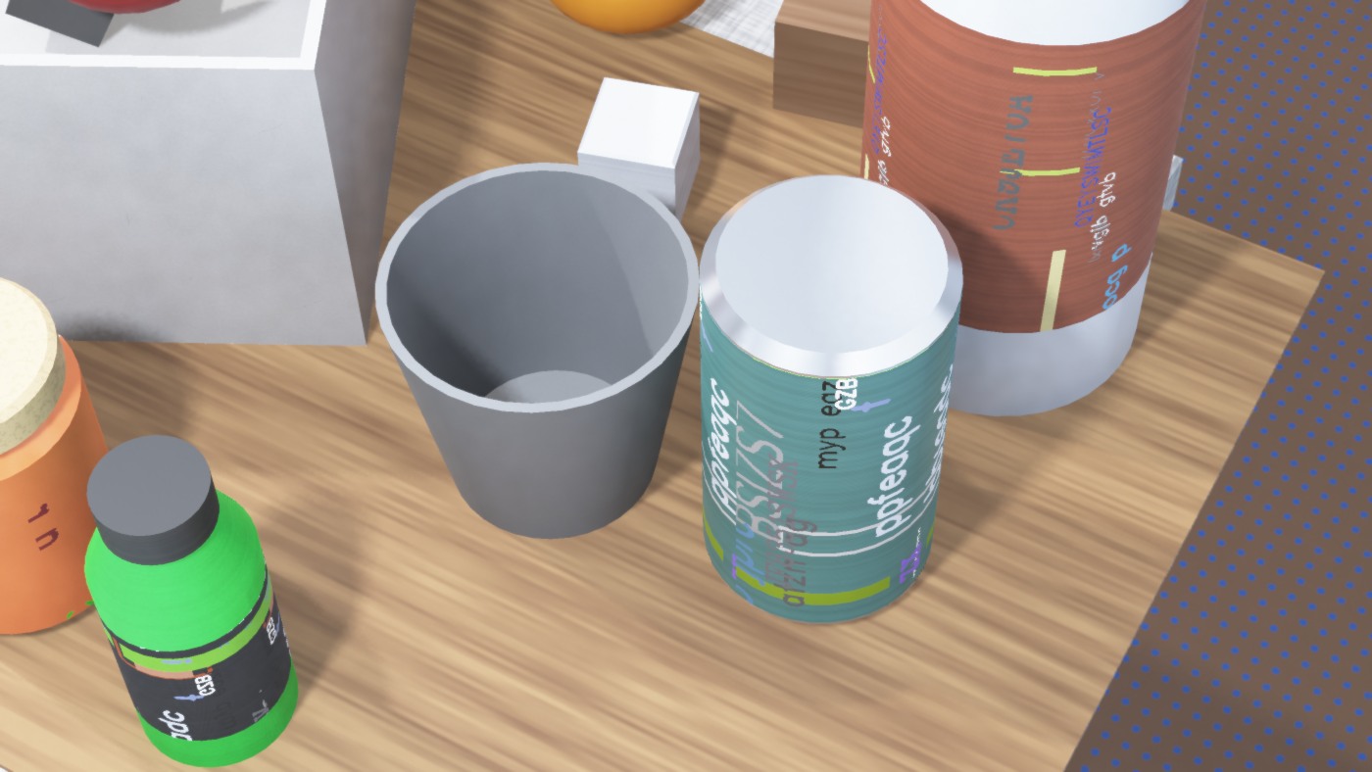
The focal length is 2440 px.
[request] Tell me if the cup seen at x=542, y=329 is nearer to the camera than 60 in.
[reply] yes
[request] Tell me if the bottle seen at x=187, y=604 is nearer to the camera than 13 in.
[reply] no
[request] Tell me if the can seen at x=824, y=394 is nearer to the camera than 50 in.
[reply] yes
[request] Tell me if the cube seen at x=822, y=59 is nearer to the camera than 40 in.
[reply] yes
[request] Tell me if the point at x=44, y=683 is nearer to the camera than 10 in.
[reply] no
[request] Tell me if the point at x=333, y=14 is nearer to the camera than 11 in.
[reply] no
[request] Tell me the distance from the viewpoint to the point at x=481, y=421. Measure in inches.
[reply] approximately 25 in
